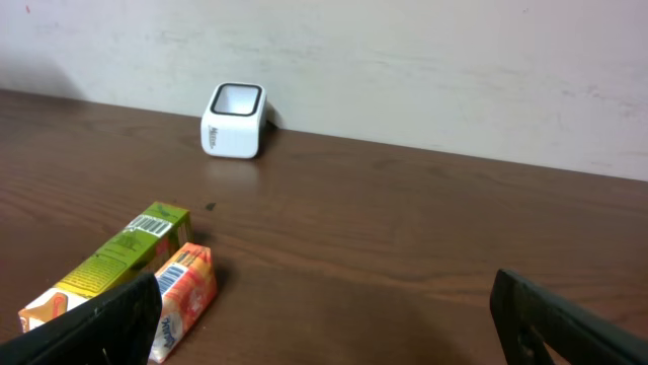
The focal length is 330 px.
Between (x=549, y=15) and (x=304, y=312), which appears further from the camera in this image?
(x=549, y=15)

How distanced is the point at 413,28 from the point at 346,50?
0.354ft

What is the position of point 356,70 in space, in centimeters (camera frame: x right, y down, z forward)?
(6.0, -18.5, 55.0)

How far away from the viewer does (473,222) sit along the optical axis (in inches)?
16.13

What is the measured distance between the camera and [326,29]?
0.529m

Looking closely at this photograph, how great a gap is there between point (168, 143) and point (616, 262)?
62.6cm

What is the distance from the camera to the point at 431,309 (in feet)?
0.961

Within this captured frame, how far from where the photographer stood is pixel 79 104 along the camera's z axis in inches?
25.98

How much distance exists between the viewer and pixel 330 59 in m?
0.550

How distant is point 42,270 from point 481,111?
0.611 m

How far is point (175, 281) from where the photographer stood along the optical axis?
23.6 centimetres

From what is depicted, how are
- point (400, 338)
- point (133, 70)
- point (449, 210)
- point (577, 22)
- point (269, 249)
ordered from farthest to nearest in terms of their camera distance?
1. point (133, 70)
2. point (577, 22)
3. point (449, 210)
4. point (269, 249)
5. point (400, 338)

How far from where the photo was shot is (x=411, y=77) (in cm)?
53.9

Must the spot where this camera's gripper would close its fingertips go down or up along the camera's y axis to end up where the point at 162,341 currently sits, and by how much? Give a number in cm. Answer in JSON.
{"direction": "down", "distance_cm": 7.7}

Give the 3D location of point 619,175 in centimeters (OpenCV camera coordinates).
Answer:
(50.5, -0.9, 55.1)

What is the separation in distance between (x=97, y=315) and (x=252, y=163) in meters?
0.437

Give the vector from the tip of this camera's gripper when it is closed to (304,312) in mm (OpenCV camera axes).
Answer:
(-14, 78, 186)

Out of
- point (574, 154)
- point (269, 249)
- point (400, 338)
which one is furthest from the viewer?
point (574, 154)

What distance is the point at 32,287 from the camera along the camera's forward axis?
0.924ft

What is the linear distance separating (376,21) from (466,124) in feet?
0.744

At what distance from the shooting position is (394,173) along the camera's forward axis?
1.655ft

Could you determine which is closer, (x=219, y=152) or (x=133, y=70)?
(x=219, y=152)

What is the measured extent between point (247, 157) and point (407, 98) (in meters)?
0.284

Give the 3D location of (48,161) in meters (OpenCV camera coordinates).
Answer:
(-0.388, -0.028, 0.462)

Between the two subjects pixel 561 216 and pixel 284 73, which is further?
pixel 284 73

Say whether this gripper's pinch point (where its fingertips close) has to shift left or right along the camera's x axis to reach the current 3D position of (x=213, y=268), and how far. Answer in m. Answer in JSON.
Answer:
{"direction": "left", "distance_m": 0.089}

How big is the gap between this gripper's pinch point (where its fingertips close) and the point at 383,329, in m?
0.205
